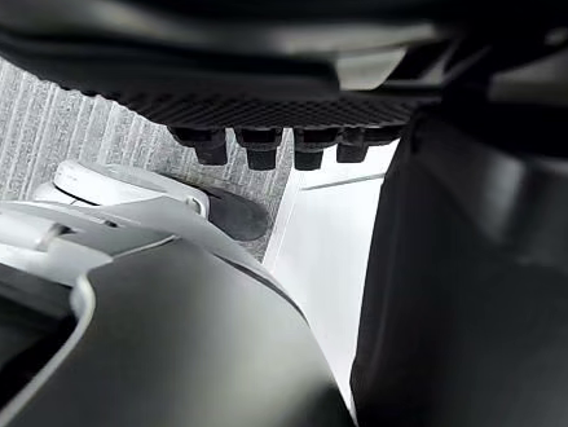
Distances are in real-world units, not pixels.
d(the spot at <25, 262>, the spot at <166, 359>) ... 1.9 in.
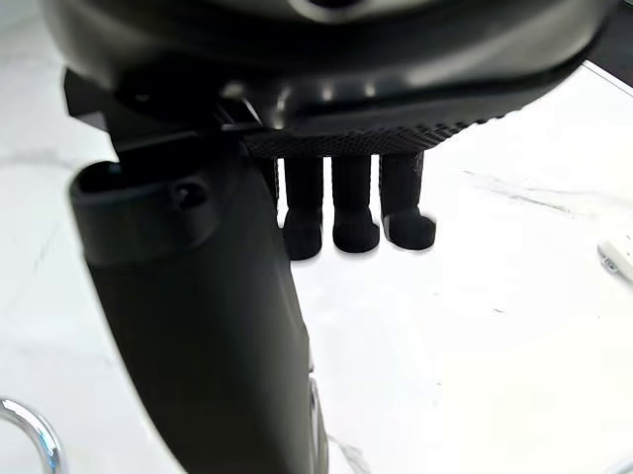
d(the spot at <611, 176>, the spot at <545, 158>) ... 4.1 in.
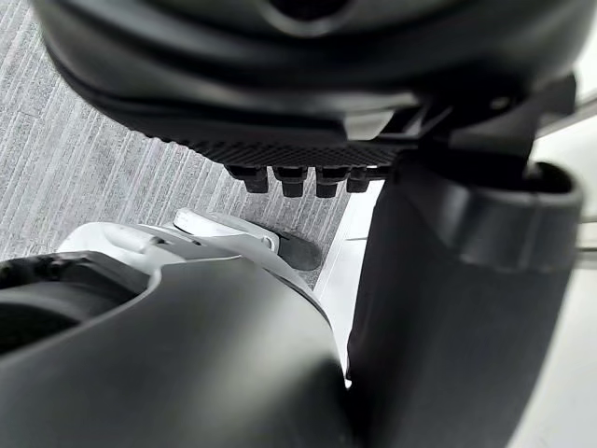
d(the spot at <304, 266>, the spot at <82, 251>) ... 21.6 in.
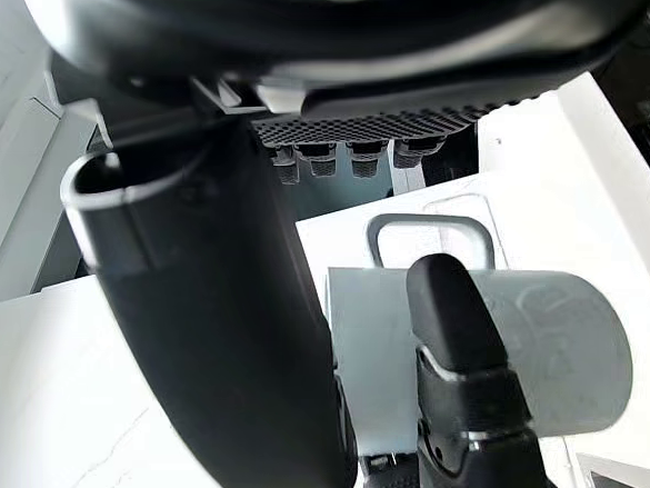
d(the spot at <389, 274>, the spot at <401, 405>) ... 1.5 in.
